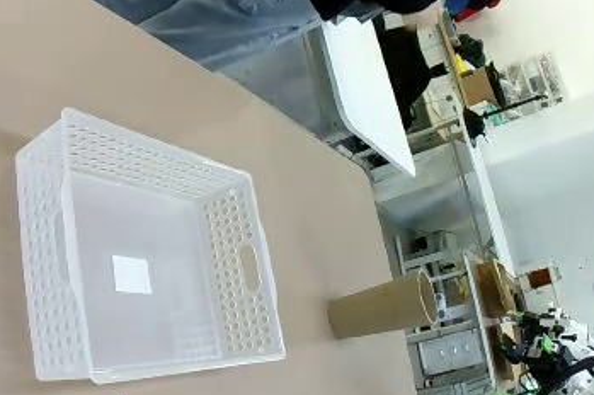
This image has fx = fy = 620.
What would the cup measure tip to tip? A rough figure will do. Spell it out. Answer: Seventeen centimetres.
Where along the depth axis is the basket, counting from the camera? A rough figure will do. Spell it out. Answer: Sixty-two centimetres.
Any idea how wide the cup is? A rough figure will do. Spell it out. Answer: Seven centimetres.
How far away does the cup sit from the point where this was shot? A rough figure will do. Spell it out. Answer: Ninety-four centimetres.
